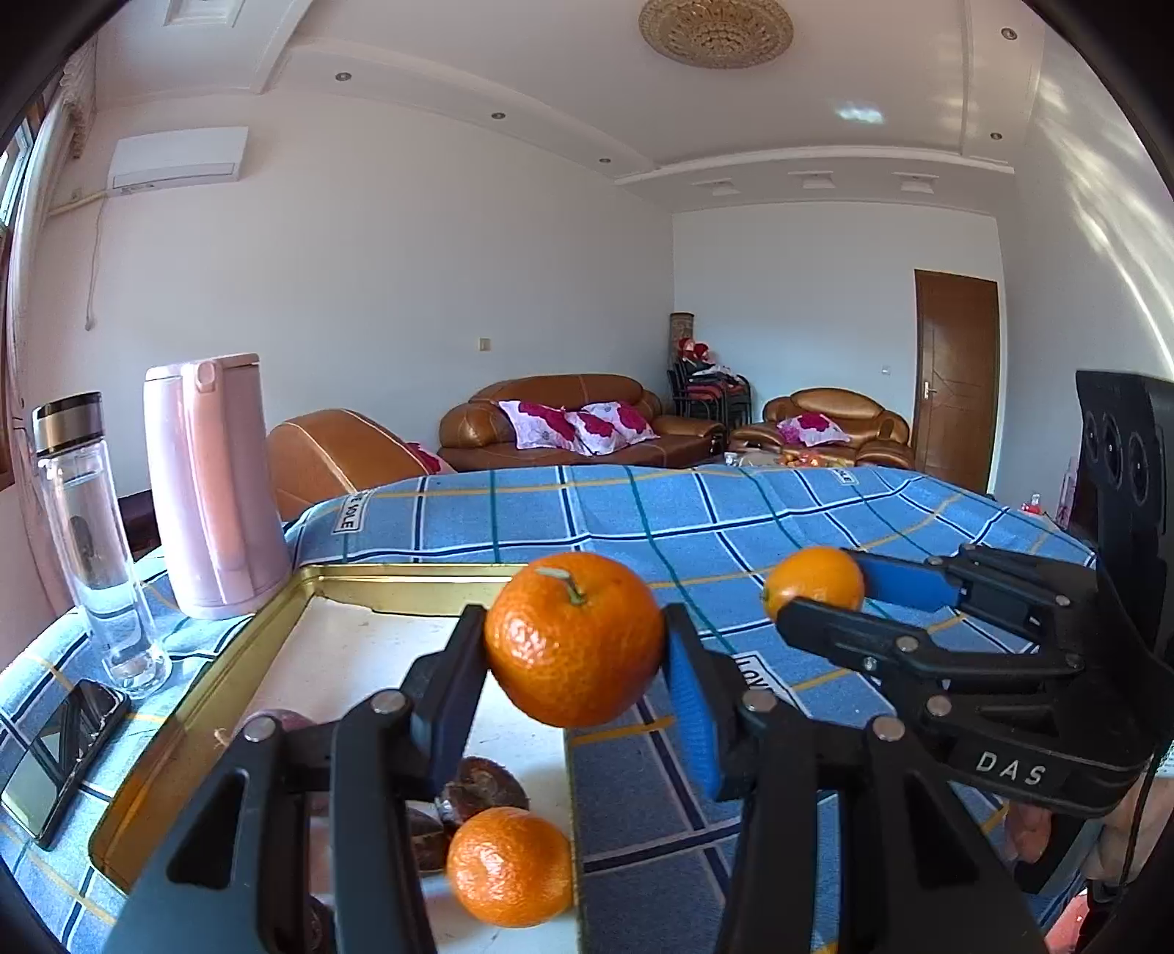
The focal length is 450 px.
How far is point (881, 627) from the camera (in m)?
0.107
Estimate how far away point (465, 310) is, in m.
2.717
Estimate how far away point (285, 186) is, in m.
1.594
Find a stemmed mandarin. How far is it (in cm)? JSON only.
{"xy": [574, 637], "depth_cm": 9.4}
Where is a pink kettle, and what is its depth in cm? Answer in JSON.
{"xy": [210, 485], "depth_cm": 24.3}
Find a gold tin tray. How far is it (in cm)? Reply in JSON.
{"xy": [221, 661], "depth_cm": 18.2}
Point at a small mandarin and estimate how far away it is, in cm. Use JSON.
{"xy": [511, 867], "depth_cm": 10.6}
